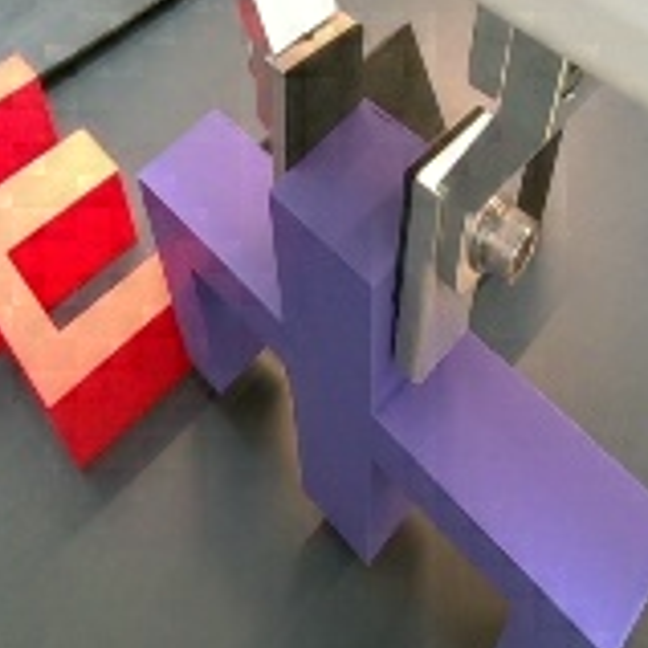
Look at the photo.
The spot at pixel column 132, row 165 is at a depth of 32 cm.
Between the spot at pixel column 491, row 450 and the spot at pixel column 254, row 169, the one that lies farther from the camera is the spot at pixel column 254, row 169.
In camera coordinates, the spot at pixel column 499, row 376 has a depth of 16 cm.
